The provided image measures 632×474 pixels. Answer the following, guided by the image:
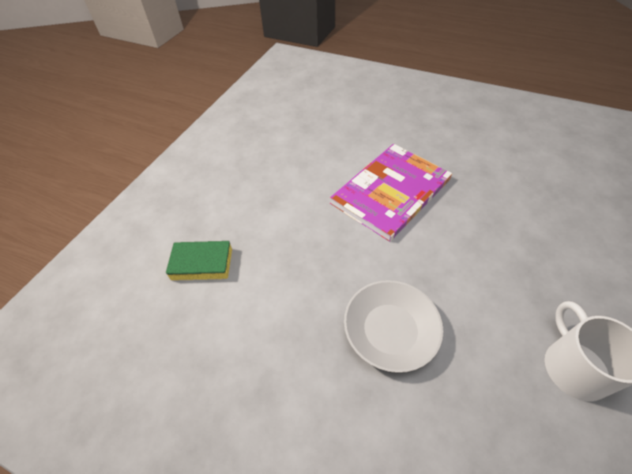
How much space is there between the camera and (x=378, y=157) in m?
0.762

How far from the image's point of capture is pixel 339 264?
2.065ft

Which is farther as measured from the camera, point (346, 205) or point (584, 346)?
point (346, 205)

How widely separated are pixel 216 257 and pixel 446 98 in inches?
26.60

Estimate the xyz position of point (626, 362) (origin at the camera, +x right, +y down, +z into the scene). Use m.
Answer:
(0.395, 0.159, 0.476)

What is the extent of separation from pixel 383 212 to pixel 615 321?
0.358 m

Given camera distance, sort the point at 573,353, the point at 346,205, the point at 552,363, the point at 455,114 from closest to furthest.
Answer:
1. the point at 573,353
2. the point at 552,363
3. the point at 346,205
4. the point at 455,114

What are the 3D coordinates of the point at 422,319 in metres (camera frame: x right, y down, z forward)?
(0.158, 0.122, 0.555)

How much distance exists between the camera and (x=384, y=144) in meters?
0.812

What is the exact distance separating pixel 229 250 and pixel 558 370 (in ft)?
1.665

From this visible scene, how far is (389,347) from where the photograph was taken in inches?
21.10

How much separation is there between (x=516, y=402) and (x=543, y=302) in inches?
6.60

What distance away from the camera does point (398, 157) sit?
0.761m

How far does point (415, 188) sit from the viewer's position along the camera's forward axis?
70.7 centimetres

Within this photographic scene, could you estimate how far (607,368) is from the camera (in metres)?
0.508

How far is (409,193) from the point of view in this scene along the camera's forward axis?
700mm

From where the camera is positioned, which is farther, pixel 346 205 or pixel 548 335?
pixel 346 205
